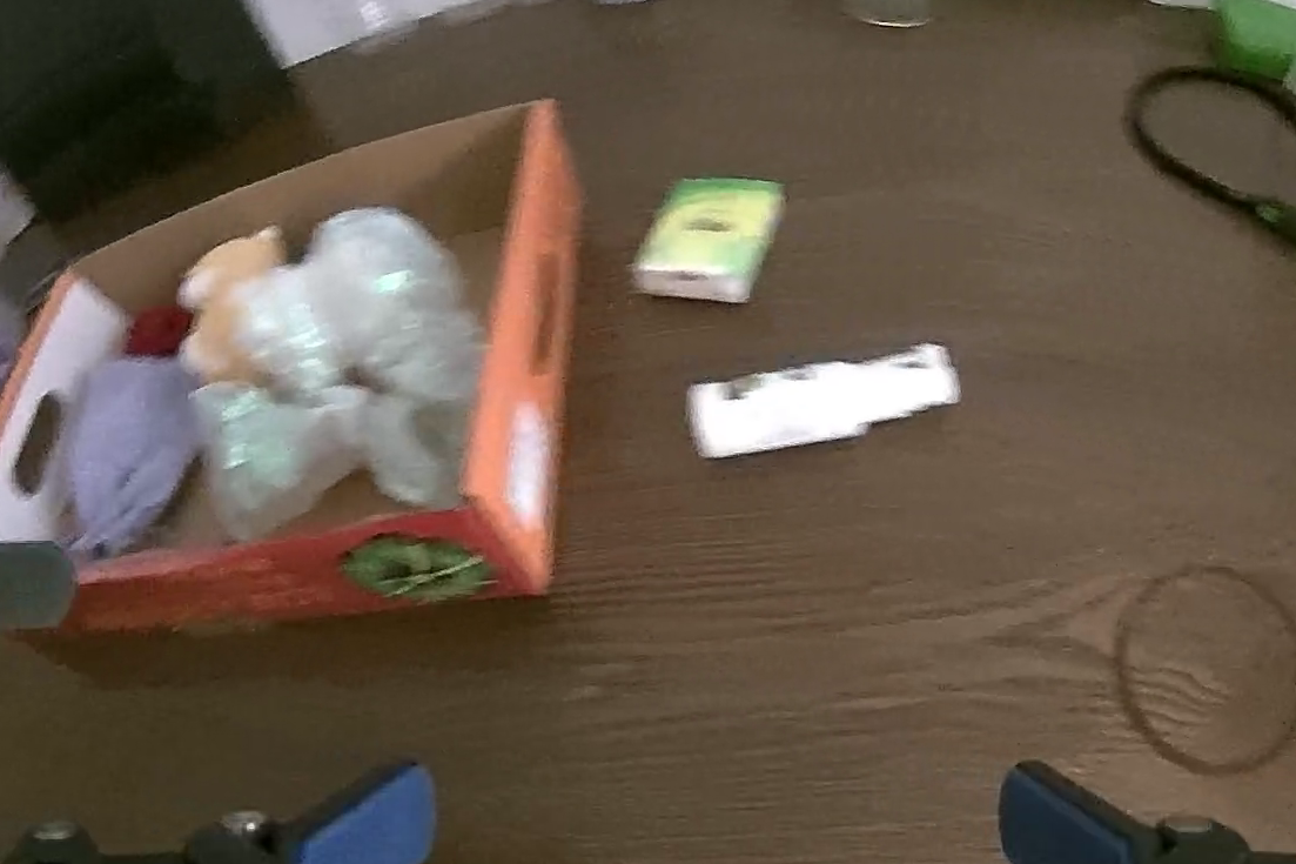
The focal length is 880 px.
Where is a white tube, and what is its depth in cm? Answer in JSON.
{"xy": [818, 400], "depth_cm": 31.6}
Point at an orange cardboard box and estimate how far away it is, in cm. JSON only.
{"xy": [531, 325], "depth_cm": 33.1}
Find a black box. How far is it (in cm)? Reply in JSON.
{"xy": [86, 7], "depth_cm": 41.1}
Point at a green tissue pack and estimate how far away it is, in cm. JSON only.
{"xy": [706, 238], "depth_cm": 37.2}
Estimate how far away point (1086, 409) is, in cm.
32.5
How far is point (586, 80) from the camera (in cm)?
49.2
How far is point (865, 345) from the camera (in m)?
0.356
